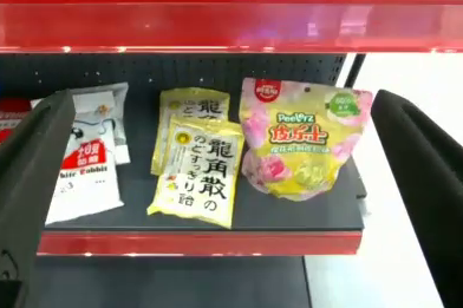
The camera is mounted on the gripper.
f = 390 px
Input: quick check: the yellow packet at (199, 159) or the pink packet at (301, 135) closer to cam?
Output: the pink packet
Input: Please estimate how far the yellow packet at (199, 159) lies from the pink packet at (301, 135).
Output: 0.176 metres
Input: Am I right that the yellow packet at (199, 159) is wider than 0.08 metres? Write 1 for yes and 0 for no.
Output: 1
